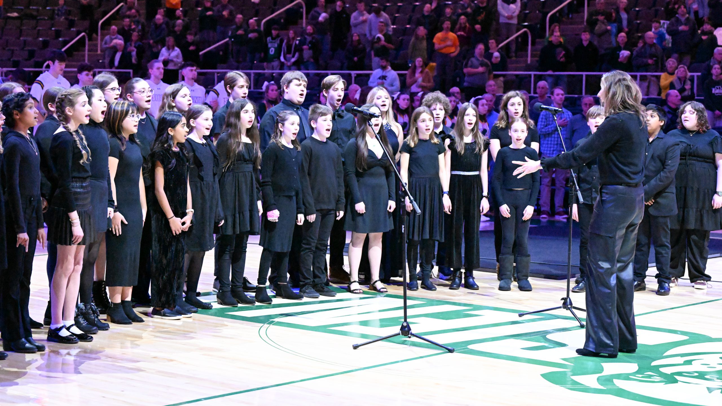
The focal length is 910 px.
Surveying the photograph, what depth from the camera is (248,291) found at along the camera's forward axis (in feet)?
23.5

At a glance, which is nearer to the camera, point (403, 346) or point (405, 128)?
point (403, 346)

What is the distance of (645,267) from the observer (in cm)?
746

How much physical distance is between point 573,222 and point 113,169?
6.22 m

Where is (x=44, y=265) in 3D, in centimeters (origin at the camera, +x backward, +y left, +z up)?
(-856, 296, -58)

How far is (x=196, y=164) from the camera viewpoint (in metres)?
6.20

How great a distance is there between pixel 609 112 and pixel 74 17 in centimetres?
1636

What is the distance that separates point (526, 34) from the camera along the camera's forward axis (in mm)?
14609

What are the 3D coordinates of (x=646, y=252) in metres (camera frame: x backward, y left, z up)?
(-7.47, -2.33, -0.41)

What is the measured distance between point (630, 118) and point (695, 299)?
2.59 metres

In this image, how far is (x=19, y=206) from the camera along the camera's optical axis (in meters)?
4.79

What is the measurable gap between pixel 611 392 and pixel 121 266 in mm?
3135

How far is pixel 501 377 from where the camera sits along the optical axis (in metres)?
4.61

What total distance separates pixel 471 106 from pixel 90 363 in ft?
13.0

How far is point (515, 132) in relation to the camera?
7434 millimetres

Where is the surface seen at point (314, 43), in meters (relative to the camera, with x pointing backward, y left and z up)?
(-14.77, 0.75, 2.58)

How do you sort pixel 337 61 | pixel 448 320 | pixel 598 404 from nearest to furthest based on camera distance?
pixel 598 404, pixel 448 320, pixel 337 61

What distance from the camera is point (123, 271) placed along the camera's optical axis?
5820 millimetres

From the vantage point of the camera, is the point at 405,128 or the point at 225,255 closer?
the point at 225,255

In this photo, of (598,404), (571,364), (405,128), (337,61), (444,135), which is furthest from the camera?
(337,61)

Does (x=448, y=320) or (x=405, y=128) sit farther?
(x=405, y=128)

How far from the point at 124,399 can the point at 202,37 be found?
13.5 m

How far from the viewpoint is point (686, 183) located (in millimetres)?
7758
